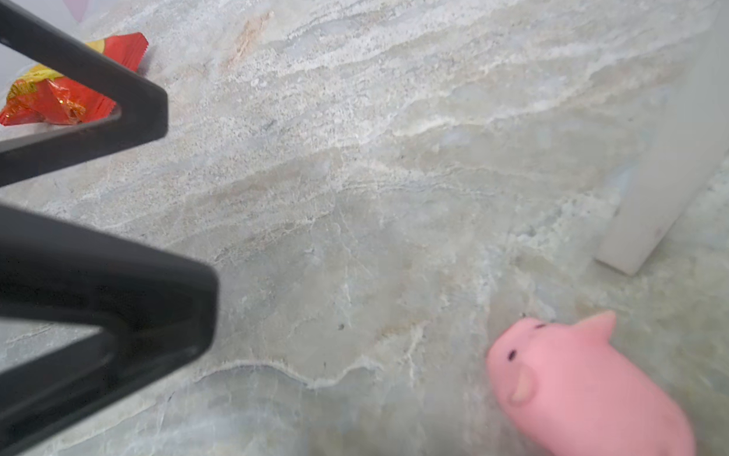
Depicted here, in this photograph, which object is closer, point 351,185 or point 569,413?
point 569,413

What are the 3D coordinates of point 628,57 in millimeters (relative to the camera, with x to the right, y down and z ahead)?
(107, -65, 195)

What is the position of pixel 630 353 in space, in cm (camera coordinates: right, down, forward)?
(7.7, 3.6, 13.1)

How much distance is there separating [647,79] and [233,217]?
182 mm

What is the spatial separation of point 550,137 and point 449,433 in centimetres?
11.8

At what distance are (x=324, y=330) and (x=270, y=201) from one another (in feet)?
0.231

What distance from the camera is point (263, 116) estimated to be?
223mm

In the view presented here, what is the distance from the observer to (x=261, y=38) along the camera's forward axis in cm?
26.6

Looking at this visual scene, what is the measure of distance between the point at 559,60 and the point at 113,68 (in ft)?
0.608

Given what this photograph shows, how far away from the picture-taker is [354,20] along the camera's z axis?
25.4 centimetres

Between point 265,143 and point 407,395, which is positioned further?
point 265,143

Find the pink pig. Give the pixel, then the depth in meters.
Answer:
[592,407], 0.104 meters

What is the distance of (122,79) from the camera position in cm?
11.5

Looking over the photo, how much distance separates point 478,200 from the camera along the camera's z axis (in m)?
0.169

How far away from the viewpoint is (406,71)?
219 millimetres

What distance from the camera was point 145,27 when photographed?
12.34 inches

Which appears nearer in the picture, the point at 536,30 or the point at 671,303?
the point at 671,303

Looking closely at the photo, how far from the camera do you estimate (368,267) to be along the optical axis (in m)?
0.160
